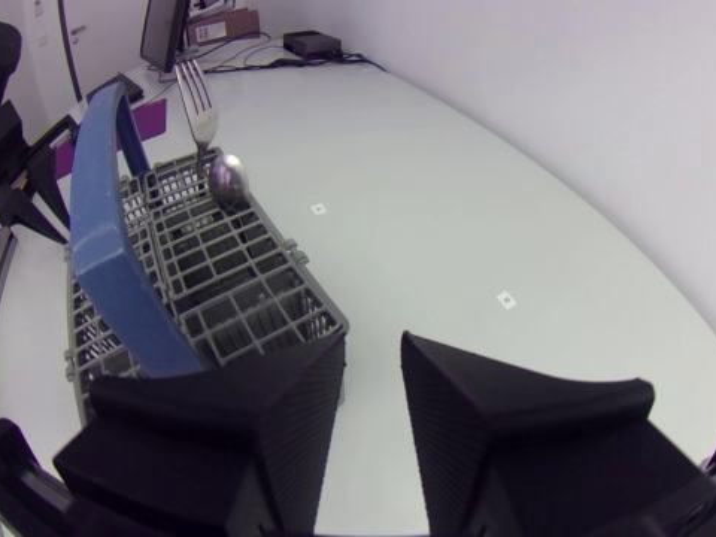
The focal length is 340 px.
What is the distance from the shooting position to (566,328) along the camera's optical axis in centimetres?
29.0

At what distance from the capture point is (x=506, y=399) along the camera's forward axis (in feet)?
0.15

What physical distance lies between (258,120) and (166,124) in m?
0.22

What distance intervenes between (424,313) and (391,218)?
133 mm

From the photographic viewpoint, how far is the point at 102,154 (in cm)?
8.6

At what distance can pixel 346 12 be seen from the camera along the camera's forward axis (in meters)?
0.83

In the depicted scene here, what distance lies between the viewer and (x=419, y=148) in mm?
505

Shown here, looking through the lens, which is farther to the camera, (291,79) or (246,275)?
(291,79)

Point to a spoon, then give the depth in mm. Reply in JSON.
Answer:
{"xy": [225, 176], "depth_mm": 188}

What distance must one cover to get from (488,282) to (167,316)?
307 mm

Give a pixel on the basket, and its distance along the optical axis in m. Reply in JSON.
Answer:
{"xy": [212, 299], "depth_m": 0.160}

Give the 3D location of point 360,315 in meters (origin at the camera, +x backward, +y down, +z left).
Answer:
(-0.304, 0.042, -0.002)

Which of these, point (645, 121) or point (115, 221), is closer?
point (115, 221)

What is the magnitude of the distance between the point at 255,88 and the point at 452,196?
1.852ft

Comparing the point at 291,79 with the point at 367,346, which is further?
the point at 291,79

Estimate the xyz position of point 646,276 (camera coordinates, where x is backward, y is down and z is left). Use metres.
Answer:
(-0.334, 0.017, -0.386)

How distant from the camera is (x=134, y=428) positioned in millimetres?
39

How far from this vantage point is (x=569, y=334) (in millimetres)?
286

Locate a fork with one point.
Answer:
(193,91)

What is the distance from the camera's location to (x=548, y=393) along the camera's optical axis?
0.05m
